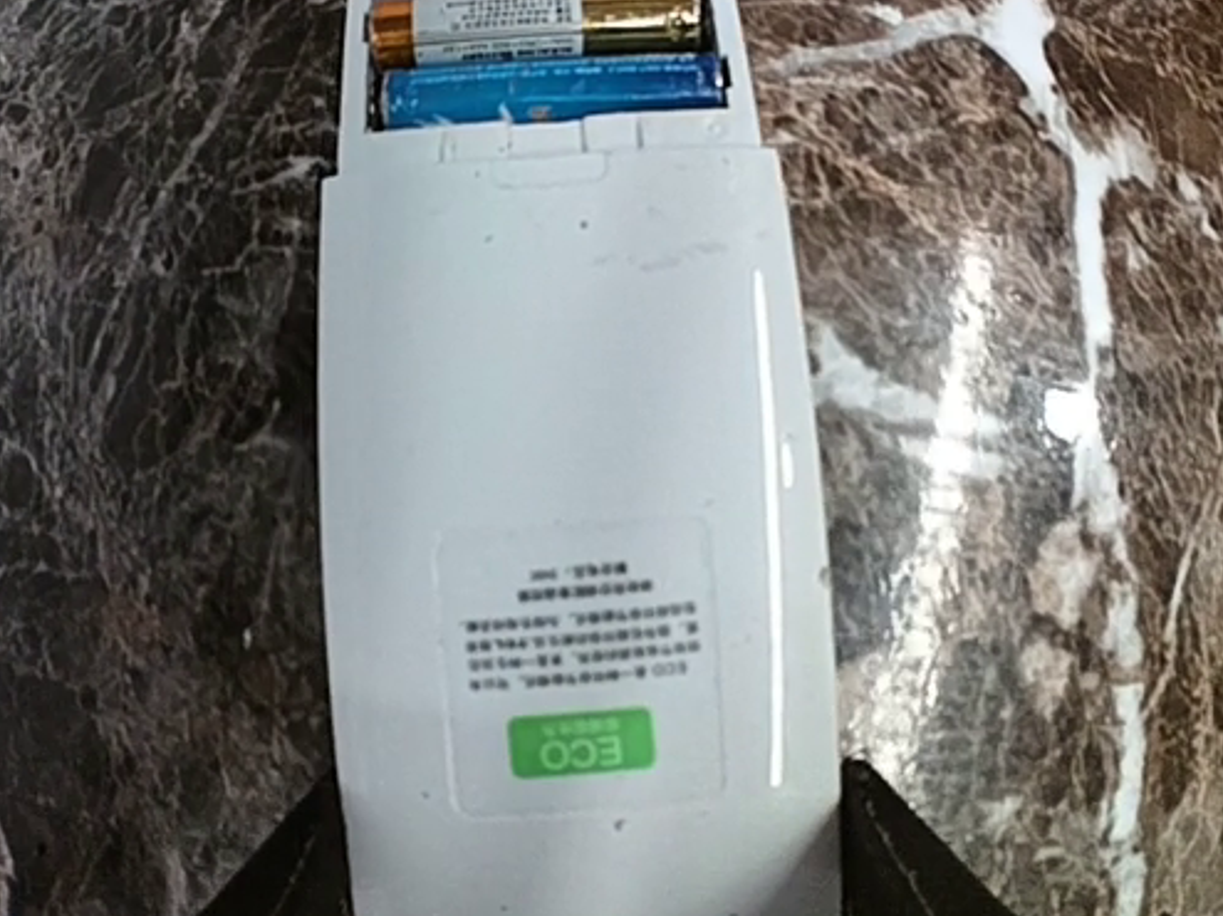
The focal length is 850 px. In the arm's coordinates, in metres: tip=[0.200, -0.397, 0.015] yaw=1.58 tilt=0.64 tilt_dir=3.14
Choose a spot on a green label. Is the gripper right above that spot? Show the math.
Green label: at (555, 743)
Spot straight below the gripper: (601, 812)
Error right in the image ≈ -0.005 m
Error up in the image ≈ 0.012 m
Image right, in the arm's axes = (cos(yaw), sin(yaw)) = (cos(1.58), sin(1.58)) = (-0.009, 1.000)
Image up, in the arm's axes = (-sin(yaw), cos(yaw)) = (-1.000, -0.009)
Move = error right * image right + error up * image up = -0.005 * (-0.009, 1.000) + 0.012 * (-1.000, -0.009) = (-0.012, -0.005) m
Target = tip + move = (0.200, -0.397) + (-0.012, -0.005) = (0.188, -0.402) m
Length of the move = sqrt((-0.012)^2 + (-0.005)^2) = 0.013 m
Lined up (within 0.02 m)? 0.013 < 0.02, so yes
